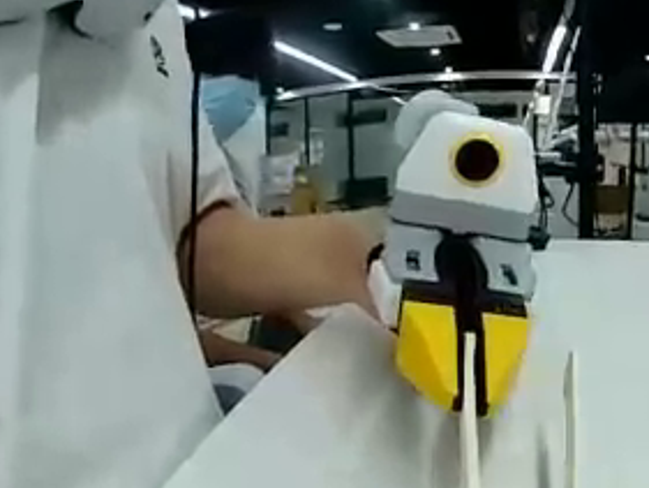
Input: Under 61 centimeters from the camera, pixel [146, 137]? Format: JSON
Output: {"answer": true}
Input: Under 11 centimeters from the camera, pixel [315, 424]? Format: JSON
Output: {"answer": false}
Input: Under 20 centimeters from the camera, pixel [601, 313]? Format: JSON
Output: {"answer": false}
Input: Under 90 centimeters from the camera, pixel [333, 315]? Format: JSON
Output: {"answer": true}
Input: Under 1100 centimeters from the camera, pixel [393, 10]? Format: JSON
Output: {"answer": true}
